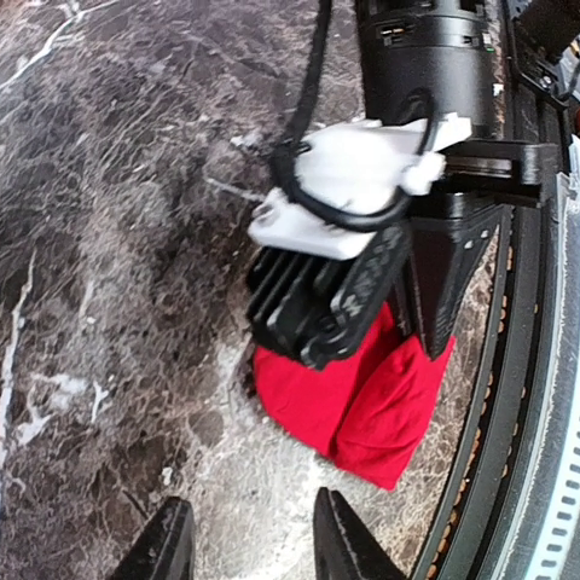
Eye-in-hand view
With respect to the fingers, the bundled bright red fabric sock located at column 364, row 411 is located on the right.
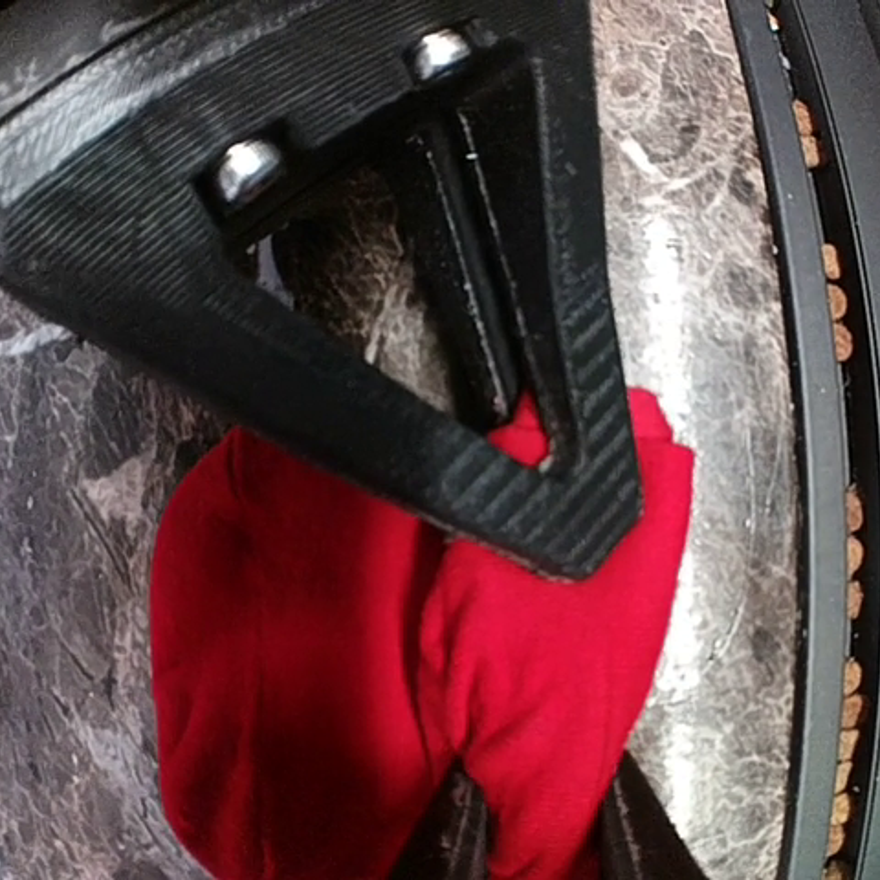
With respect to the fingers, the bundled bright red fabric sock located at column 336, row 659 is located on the left.
